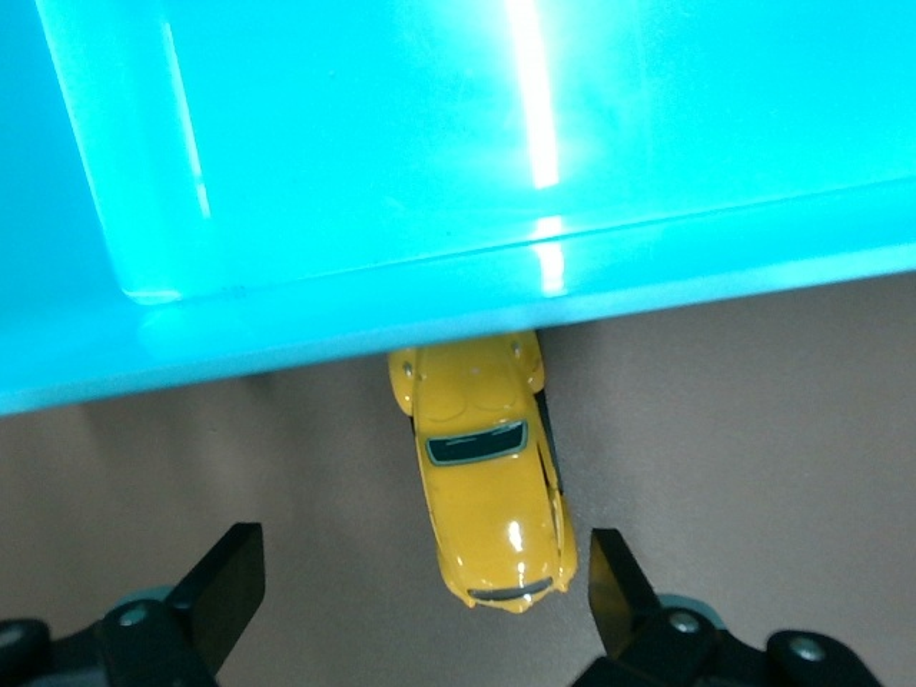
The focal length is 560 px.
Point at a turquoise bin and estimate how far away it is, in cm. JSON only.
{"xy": [249, 185], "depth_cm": 18.3}
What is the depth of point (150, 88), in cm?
17.9
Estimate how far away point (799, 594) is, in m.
0.207
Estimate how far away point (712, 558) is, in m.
0.205
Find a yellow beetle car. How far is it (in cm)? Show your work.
Position in the image: (473, 394)
Endpoints: (424, 487), (554, 463)
Size in pixels = √((554 − 424)² + (487 − 463)²) = 132 px
Actual size ≈ 4.0 cm
Depth = focal length × actual size / size in pixels = 560 × 4.0 / 132 = 17.0 cm
